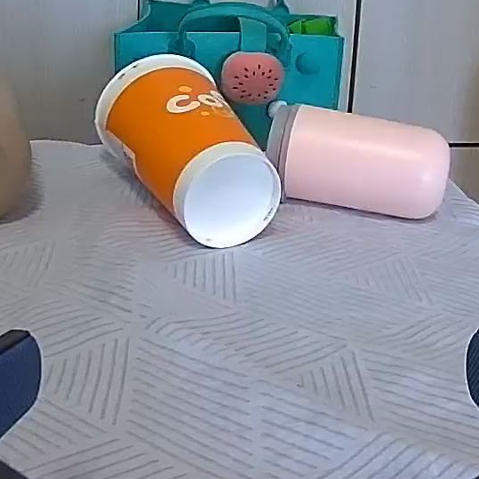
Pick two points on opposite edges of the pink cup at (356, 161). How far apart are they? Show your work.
True size ≈ 5.9 cm
Edge pixels: (348, 209), (365, 116)
Size in pixels = √((365 - 348)² + (209 - 116)²) = 95 px
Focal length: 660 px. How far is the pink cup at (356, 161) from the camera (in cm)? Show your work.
Depth = focal length · true size / size in pixels = 660 · 5.9 / 95 = 41.0 cm
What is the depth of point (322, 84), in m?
0.841
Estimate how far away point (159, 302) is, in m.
0.304
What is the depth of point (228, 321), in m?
0.294
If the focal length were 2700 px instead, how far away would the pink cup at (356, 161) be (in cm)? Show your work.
Depth = focal length · true size / size in pixels = 2700 · 5.9 / 95 = 167.7 cm
